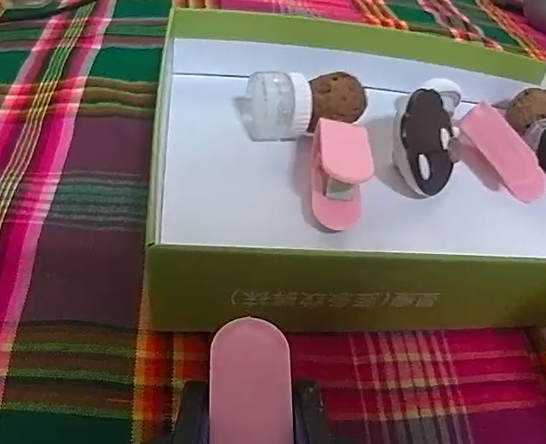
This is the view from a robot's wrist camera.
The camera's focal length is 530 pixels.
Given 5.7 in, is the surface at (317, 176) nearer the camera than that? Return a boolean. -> false
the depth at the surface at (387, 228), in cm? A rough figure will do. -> 19
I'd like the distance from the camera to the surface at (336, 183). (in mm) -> 177
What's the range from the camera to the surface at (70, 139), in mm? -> 201
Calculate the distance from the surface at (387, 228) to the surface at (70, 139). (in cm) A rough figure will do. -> 13
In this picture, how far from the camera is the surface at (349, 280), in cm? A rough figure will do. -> 13
